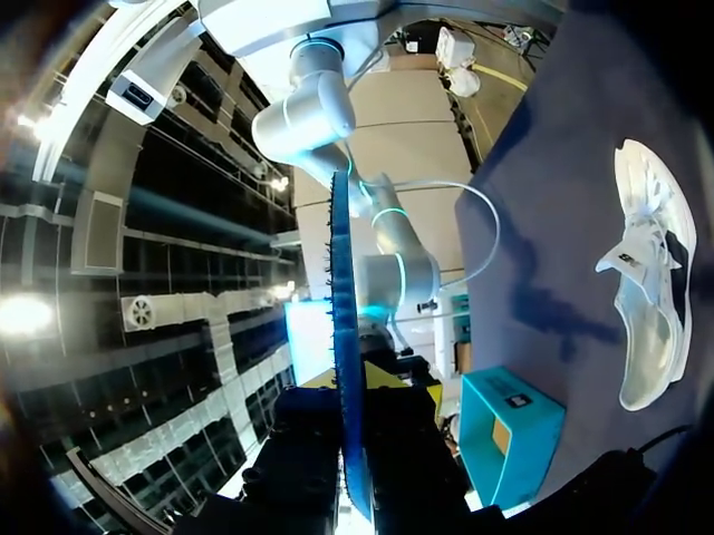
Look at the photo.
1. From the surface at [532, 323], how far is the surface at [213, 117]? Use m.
6.61 m.
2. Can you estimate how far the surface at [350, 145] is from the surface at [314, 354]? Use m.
1.96 m.
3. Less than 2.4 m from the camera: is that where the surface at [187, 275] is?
No.
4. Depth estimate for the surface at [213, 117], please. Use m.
4.06 m.
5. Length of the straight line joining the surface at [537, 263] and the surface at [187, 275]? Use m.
5.15 m.
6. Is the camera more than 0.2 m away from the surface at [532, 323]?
Yes.
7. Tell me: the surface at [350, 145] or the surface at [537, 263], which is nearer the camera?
The surface at [537, 263].
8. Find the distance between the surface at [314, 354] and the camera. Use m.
1.55 m.
